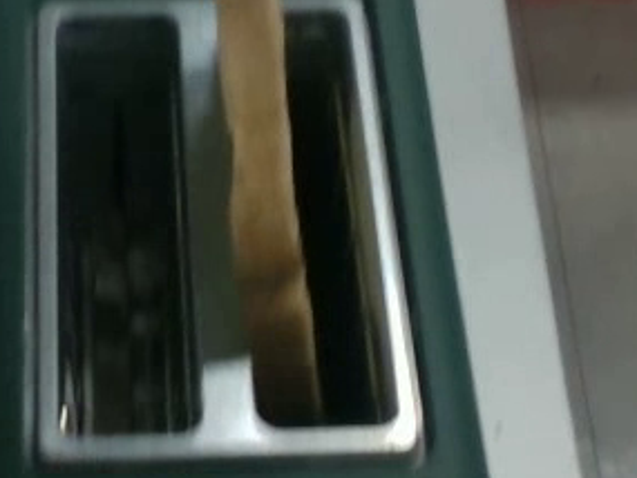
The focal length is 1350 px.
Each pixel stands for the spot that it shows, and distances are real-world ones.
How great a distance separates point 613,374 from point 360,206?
0.888 metres

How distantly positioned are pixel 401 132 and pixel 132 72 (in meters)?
0.085

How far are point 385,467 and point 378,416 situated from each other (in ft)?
0.076

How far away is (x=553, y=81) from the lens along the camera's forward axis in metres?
1.371

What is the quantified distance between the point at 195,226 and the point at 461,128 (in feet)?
0.808

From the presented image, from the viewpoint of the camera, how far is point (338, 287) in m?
0.377

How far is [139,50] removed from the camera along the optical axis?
1.301 ft

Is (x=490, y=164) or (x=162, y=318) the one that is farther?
(x=490, y=164)

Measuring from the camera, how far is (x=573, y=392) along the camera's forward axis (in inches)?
47.32

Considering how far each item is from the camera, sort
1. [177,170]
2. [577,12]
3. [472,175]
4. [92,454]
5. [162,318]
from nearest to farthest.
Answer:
1. [92,454]
2. [177,170]
3. [162,318]
4. [472,175]
5. [577,12]

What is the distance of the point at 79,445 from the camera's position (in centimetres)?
31.3

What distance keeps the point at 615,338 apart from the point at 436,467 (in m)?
0.937

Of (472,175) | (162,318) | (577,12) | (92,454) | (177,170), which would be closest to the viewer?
(92,454)

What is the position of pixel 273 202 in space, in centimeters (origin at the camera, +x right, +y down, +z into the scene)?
(-1.0, -0.8, 30.8)

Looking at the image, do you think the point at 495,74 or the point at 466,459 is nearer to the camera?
the point at 466,459

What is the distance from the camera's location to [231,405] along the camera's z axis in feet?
1.056

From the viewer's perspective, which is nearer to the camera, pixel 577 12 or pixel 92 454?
pixel 92 454

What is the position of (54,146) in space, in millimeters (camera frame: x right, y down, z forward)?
(-71, -25, 363)

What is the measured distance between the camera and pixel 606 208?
4.261 feet

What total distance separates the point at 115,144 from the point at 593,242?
0.910 metres

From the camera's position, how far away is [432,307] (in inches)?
13.56

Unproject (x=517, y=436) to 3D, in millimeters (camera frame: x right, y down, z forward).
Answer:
(72, 73, 505)

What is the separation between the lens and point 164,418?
0.404 metres
